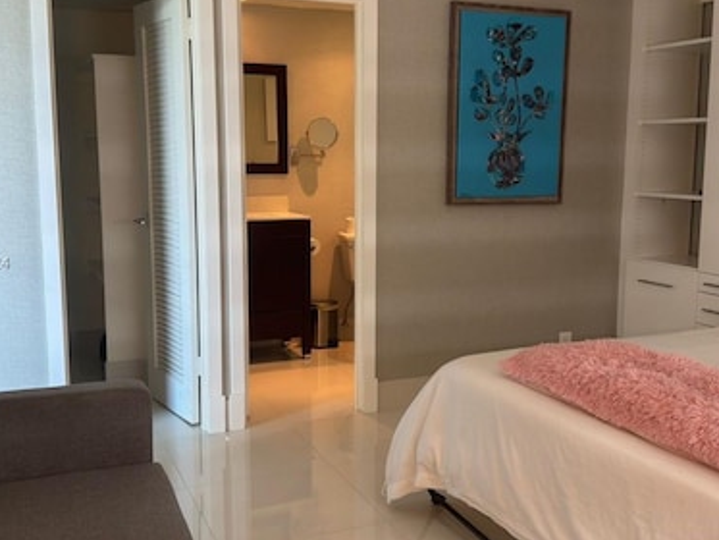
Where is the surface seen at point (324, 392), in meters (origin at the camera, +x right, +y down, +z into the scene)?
(-0.19, 0.69, 4.77)

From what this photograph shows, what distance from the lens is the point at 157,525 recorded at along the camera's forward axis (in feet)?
6.59

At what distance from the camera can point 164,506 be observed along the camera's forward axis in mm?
2124

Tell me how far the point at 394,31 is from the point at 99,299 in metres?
2.84

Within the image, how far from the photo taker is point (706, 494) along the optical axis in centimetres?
188

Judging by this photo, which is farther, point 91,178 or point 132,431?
point 91,178

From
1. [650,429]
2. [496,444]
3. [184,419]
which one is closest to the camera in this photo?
[650,429]

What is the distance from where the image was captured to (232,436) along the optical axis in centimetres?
403

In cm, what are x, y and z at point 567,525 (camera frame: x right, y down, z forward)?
(57, 69, 229)

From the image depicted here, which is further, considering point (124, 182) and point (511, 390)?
point (124, 182)

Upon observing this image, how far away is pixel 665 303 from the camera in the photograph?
4.48 m

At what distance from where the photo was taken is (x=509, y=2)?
4.35 m

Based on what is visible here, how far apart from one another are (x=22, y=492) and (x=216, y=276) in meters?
1.85

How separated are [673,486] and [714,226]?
2451 mm

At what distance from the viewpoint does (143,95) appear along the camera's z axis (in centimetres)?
446

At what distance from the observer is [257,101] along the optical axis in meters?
5.76

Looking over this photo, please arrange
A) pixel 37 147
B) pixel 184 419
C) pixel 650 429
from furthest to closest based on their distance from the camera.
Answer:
pixel 184 419 > pixel 37 147 > pixel 650 429

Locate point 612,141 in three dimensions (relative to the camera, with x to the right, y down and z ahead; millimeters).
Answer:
(1418, -720, 4716)

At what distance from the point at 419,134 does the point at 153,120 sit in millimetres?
1351

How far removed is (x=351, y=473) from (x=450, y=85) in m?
1.99

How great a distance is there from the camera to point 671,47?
4442 mm

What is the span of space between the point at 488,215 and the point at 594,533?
8.20 ft

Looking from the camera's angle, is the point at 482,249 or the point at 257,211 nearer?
the point at 482,249
